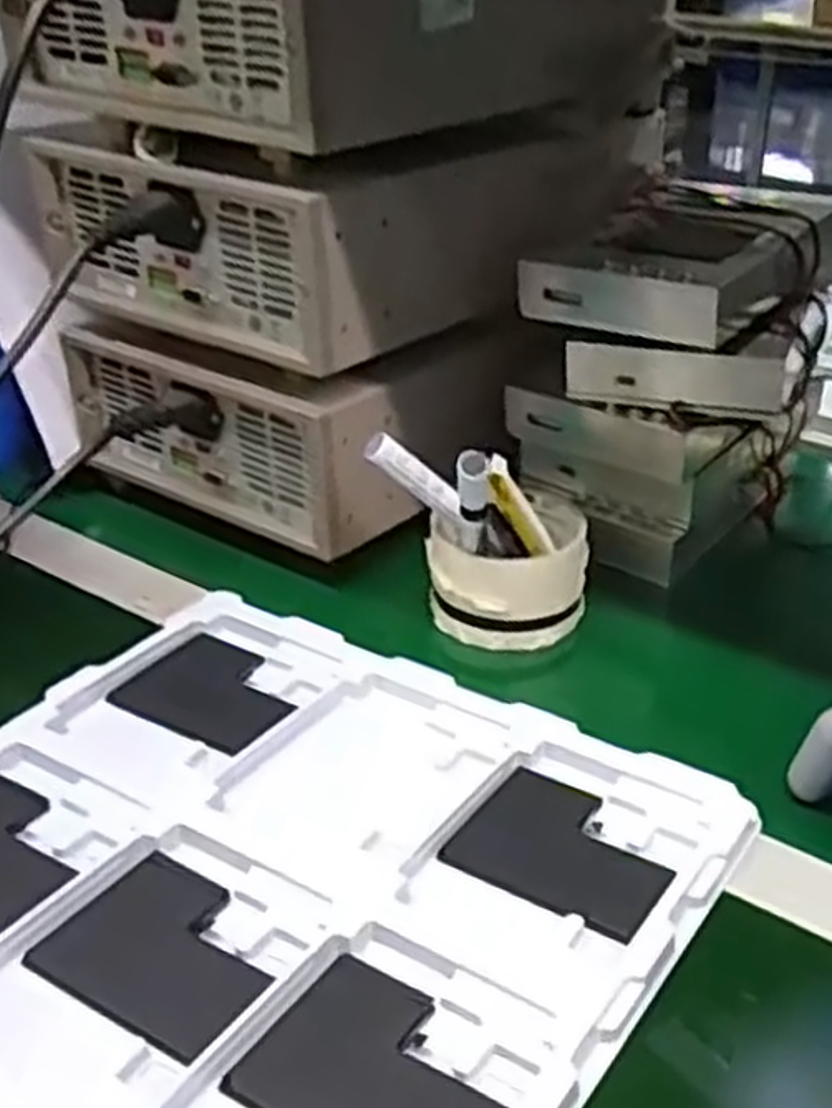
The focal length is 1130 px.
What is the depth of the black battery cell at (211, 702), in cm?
54.6
